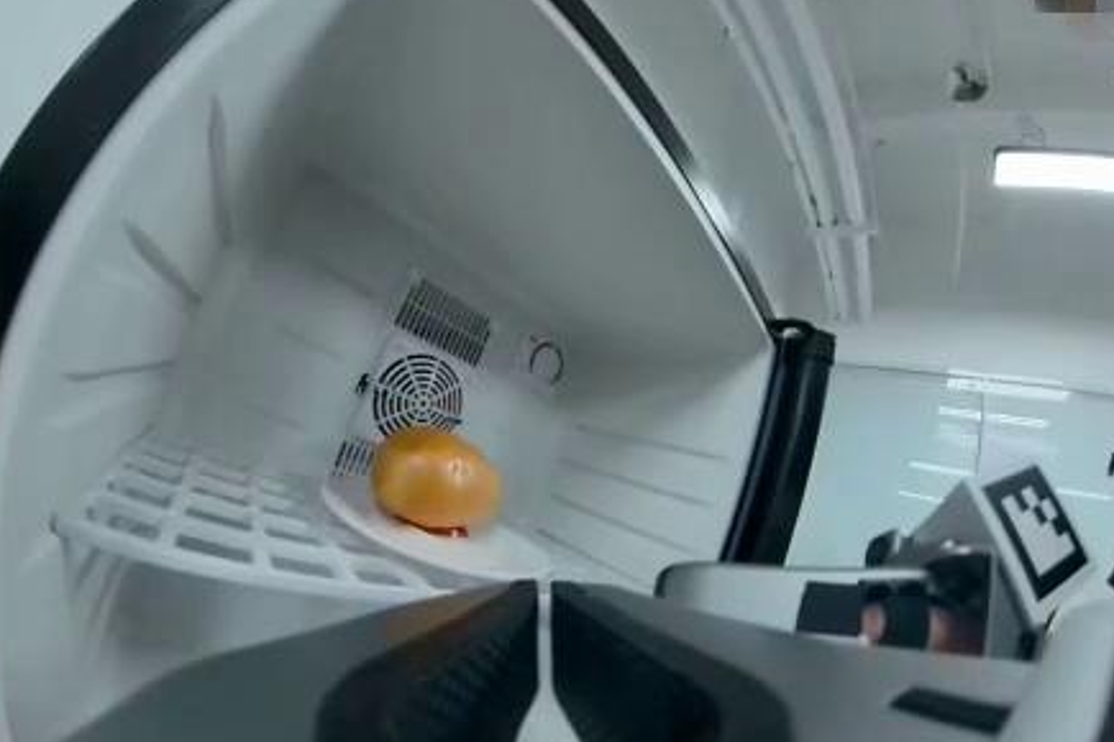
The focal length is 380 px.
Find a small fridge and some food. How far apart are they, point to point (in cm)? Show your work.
Small fridge: at (359, 182), depth ≈ 25.4 cm
Food: at (434, 482), depth ≈ 21.3 cm
Offset in the image plane ≈ 22.5 cm
Depth offset = 25.4 - 21.3 = 4.1 cm
Distance = sqrt(offset in the image plane^2 + depth offset^2) = sqrt(22.5^2 + 4.1^2) = 22.9 cm
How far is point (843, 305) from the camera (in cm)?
238.2
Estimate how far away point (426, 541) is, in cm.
20.5
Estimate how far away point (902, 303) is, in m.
2.245
